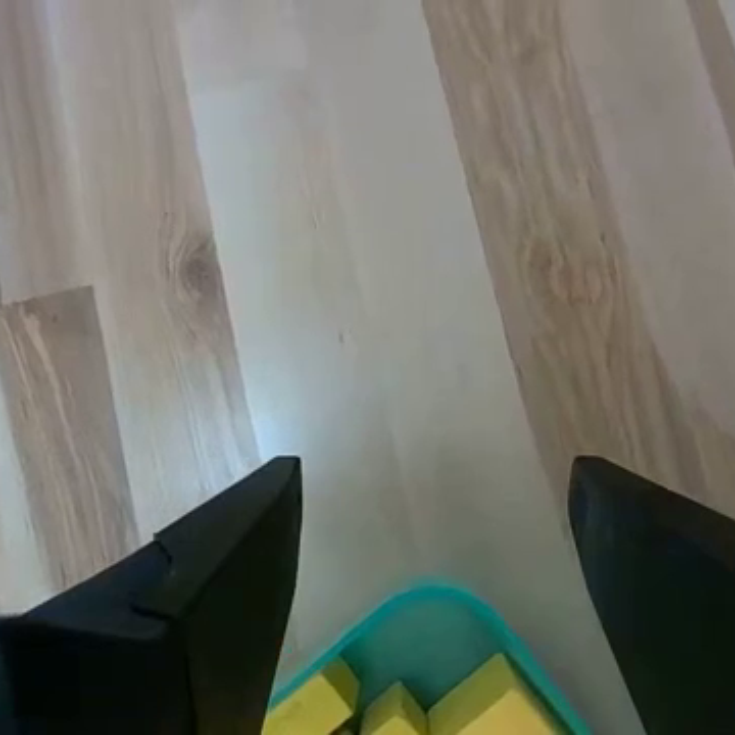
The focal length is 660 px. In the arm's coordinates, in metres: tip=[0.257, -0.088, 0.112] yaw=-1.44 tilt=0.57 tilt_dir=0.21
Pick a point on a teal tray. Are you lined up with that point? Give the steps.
Teal tray: pixel (435, 631)
Going straight down, the gripper lands at: (431, 504)
Error right in the image ≈ 0.000 m
Error up in the image ≈ -0.039 m
Image right, in the arm's axes = (cos(yaw), sin(yaw)) = (cos(-1.44), sin(-1.44)) = (0.130, -0.991)
Image up, in the arm's axes = (-sin(yaw), cos(yaw)) = (0.991, 0.130)
Move = error right × image right + error up × image up = 0.000 × (0.130, -0.991) + (-0.039) × (0.991, 0.130) = (-0.039, -0.005) m
Target = tip + move = (0.257, -0.088) + (-0.039, -0.005) = (0.218, -0.093) m
Length of the move = √((-0.039)² + (-0.005)²) = 0.039 m
Lined up (within 0.02 m)? 0.039 ≥ 0.02, so no
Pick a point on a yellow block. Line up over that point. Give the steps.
Yellow block: pixel (488, 705)
Going straight down, the gripper lands at: (431, 504)
Error right in the image ≈ 0.013 m
Error up in the image ≈ -0.054 m
Image right, in the arm's axes = (cos(yaw), sin(yaw)) = (cos(-1.44), sin(-1.44)) = (0.130, -0.991)
Image up, in the arm's axes = (-sin(yaw), cos(yaw)) = (0.991, 0.130)
Move = error right × image right + error up × image up = 0.013 × (0.130, -0.991) + (-0.054) × (0.991, 0.130) = (-0.052, -0.020) m
Target = tip + move = (0.257, -0.088) + (-0.052, -0.020) = (0.205, -0.108) m
Length of the move = √((-0.052)² + (-0.020)²) = 0.056 m
Lined up before moving (within 0.02 m)? 0.056 ≥ 0.02, so no
